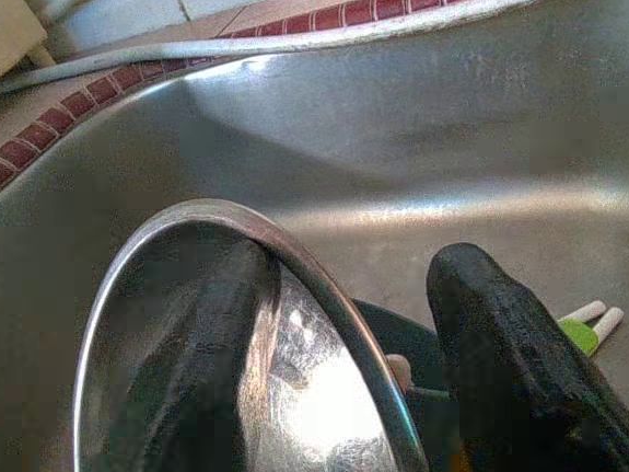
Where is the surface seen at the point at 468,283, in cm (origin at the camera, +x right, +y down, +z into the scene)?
(2.8, 0.9, 8.0)

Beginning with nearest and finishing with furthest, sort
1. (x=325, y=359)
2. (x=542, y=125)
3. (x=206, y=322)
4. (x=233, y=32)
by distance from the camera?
(x=206, y=322) < (x=325, y=359) < (x=542, y=125) < (x=233, y=32)

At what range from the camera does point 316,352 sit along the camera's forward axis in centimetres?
10.8

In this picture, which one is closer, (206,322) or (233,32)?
(206,322)

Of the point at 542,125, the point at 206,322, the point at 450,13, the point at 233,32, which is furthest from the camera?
the point at 233,32

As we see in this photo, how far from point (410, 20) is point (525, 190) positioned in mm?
130

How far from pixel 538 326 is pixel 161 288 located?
118mm

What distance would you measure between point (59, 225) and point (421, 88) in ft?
0.78

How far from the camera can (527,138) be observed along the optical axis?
263 millimetres

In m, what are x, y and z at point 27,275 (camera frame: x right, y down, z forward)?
(-0.168, 0.023, 0.259)

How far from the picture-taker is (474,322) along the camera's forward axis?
0.07 m

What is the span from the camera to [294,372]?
0.12m

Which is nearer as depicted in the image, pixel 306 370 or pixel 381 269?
pixel 306 370

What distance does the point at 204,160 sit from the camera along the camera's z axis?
32.7 cm

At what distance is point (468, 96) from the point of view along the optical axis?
0.25m

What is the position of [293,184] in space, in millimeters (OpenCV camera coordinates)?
(-16, -38, 331)

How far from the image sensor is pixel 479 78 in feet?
0.80

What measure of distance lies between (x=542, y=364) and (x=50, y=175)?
0.30 meters

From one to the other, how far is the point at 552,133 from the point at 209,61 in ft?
0.70

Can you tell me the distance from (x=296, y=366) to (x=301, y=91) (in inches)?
8.06

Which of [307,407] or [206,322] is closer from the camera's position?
[206,322]

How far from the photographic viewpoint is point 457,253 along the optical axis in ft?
0.30

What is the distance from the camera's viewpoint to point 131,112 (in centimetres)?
30.2
